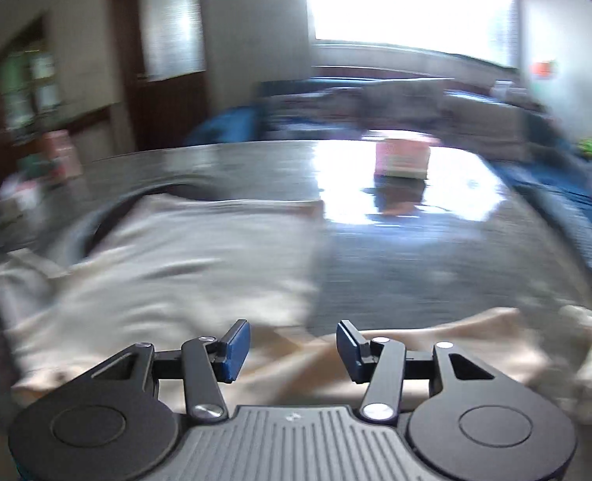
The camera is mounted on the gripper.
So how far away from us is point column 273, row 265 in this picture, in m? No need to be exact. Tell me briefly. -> 0.3 m from the camera.
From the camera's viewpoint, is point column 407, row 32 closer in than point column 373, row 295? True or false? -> false
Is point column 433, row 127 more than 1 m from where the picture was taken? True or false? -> true
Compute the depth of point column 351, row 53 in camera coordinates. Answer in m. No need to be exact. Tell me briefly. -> Around 2.1 m.
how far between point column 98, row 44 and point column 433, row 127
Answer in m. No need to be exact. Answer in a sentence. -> They're about 2.7 m apart.
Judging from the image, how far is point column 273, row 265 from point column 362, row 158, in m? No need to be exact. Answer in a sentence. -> My estimate is 0.3 m.
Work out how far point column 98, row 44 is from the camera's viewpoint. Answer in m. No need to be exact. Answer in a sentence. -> The depth is 1.6 m.
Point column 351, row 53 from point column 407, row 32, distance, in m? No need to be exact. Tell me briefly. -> About 0.6 m apart.
